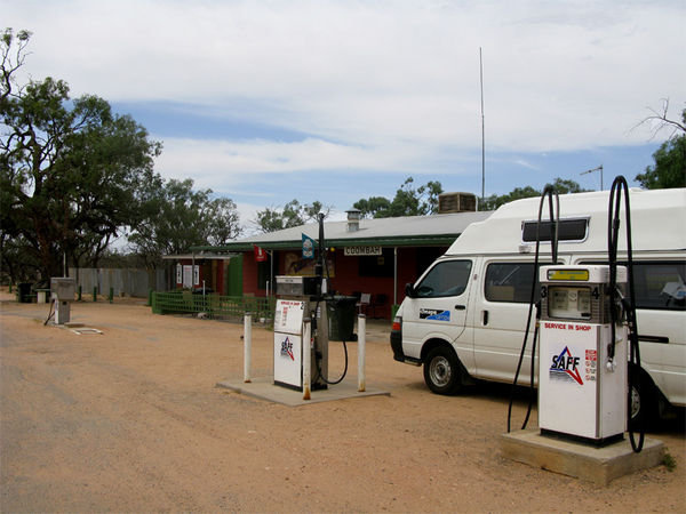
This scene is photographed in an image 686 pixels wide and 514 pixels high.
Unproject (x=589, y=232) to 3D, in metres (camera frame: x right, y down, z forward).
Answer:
(2.92, -0.29, 7.61)

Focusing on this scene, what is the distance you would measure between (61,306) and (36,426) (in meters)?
12.7

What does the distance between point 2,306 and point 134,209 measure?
8.00 m

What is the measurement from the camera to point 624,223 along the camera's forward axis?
7.36 meters

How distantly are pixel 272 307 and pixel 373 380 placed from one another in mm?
9156

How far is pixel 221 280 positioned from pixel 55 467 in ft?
87.1

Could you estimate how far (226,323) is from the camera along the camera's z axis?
20547mm

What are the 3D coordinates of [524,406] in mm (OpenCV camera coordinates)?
(2389, 1967, 8453)

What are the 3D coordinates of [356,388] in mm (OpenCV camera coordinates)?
(189, 1894, 9195)

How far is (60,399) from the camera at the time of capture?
846 cm

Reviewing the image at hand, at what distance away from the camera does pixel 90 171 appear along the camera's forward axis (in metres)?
30.1

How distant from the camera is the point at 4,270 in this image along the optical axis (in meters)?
54.2

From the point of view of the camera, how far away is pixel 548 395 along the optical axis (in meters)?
5.74

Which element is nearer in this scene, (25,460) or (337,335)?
(25,460)

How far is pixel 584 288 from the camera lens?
5.52 meters

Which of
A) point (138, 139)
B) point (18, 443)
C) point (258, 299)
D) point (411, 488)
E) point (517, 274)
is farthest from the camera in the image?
point (138, 139)

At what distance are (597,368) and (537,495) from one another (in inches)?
46.9

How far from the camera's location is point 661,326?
6.76 meters

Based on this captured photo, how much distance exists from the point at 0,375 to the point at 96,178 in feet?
71.6

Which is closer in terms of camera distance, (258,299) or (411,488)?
(411,488)

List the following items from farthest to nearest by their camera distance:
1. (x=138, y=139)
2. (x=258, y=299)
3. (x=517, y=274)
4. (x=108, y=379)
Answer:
(x=138, y=139) → (x=258, y=299) → (x=108, y=379) → (x=517, y=274)

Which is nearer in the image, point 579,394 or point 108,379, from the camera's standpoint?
point 579,394

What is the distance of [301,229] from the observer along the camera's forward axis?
91.4ft
